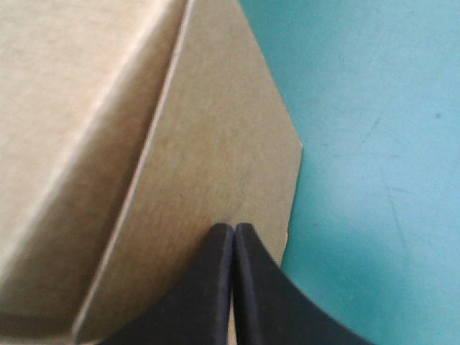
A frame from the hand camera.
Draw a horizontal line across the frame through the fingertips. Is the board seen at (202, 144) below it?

No.

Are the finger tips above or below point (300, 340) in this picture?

Above.

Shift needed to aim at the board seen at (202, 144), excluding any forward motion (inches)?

Left: 0.4 inches / up: 1.6 inches.

